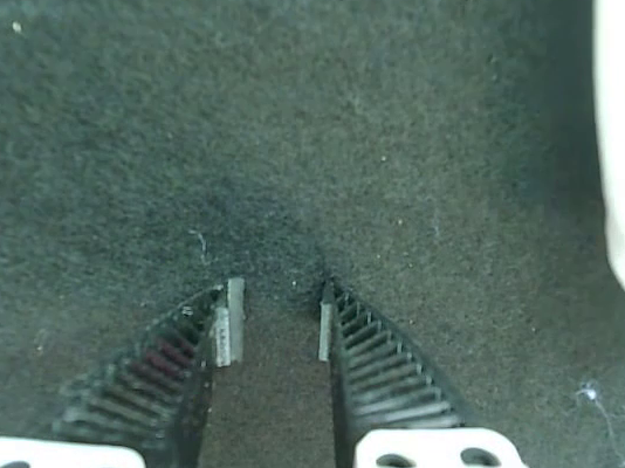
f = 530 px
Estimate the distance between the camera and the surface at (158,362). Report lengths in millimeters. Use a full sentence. The range from the camera to the surface at (158,362) is 99 mm.
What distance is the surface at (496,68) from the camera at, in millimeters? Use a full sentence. From the lens, the surface at (496,68) is about 143 mm away.
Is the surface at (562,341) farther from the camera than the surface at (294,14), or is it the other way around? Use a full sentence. Looking at the surface at (562,341) and the surface at (294,14), the one further back is the surface at (562,341).
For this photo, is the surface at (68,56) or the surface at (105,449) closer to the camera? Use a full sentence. Comparing the surface at (68,56) and the surface at (105,449), the smaller distance from the camera belongs to the surface at (105,449).
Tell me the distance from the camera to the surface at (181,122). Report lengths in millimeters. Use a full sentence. Seen from the camera, the surface at (181,122) lies at a depth of 137 mm.
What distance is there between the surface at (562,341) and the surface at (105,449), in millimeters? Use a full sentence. The actual distance between the surface at (562,341) and the surface at (105,449) is close to 142 mm.
